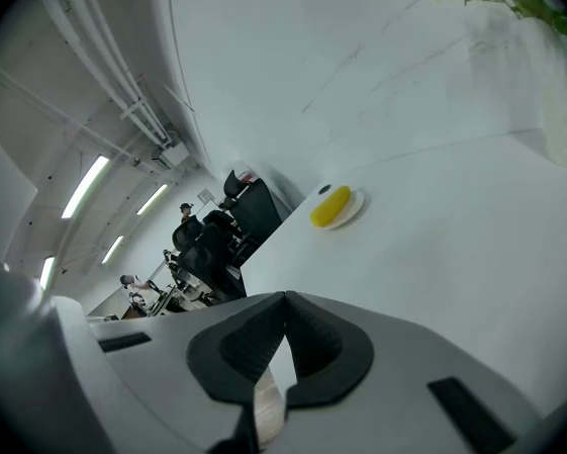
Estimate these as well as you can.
The nearer to the camera, of the corn seen at (329, 206) and the spot at (264, 131), is the corn seen at (329, 206).
The nearer to the camera, of the spot at (373, 143) and the spot at (207, 191), is the spot at (373, 143).
The nearer to the camera, of the spot at (336, 217) and the spot at (367, 154), is the spot at (336, 217).
The nearer to the camera, of the spot at (334, 240) and the spot at (239, 169), is the spot at (334, 240).
Taking depth into account, the corn seen at (329, 206) and the spot at (334, 240) are 10.7cm apart.
The spot at (207, 191) lies at a distance from the spot at (336, 217) of about 532.6cm.
